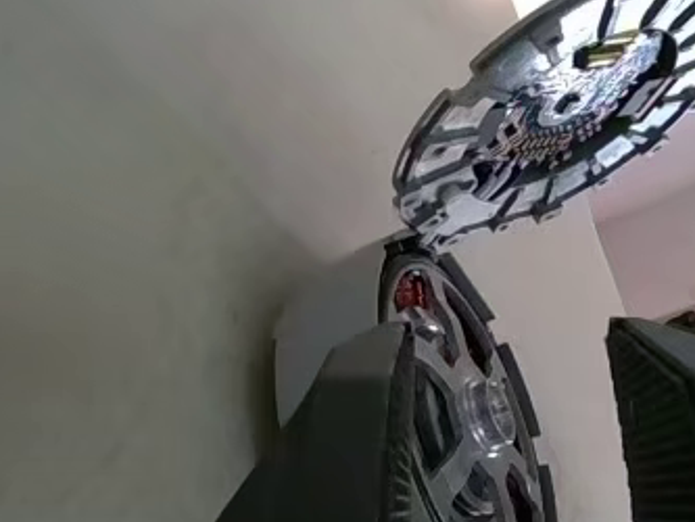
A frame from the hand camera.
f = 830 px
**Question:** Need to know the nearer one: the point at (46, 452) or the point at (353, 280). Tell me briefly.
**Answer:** Looks like the point at (46, 452).

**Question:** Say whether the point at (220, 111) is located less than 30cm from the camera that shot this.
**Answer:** Yes

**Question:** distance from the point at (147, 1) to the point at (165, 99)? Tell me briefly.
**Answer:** It comes to 2.5cm.

